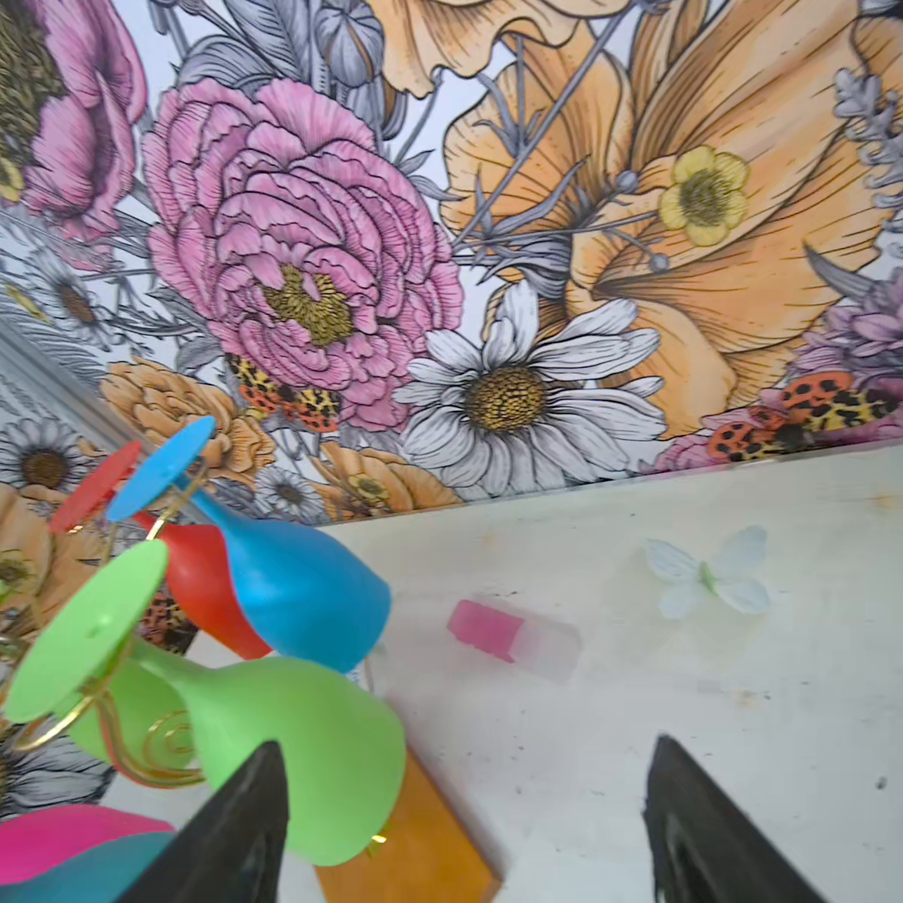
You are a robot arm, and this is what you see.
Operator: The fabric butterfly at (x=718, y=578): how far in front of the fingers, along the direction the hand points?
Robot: 29.2 centimeters
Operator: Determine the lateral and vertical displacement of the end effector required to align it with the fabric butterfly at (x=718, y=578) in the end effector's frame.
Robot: right by 21.4 centimeters; down by 18.4 centimeters
